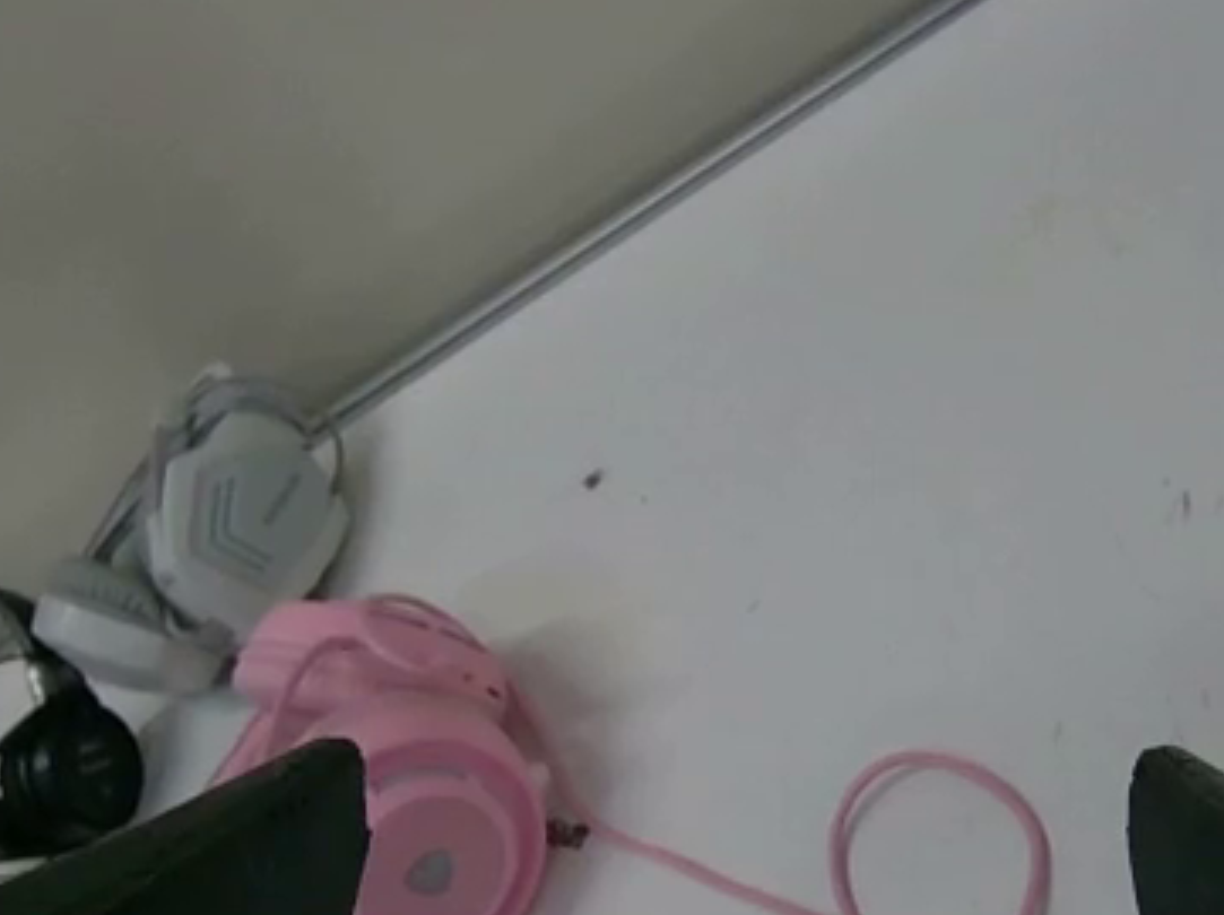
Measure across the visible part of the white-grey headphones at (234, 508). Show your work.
Actual size ≈ 16.2 cm
Edge pixels: (112, 680), (303, 412)
Size in the image = √((303 − 112)² + (680 − 412)²) = 329 px
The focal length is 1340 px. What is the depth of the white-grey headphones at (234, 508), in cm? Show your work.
Distance from the camera = focal length × actual size / size in the image = 1340 × 16.2 / 329 = 66.0 cm
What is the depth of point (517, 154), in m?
0.69
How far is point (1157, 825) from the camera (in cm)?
13.8
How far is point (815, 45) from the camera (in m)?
0.66
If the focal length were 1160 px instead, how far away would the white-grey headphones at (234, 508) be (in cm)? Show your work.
Distance from the camera = focal length × actual size / size in the image = 1160 × 16.2 / 329 = 57.1 cm
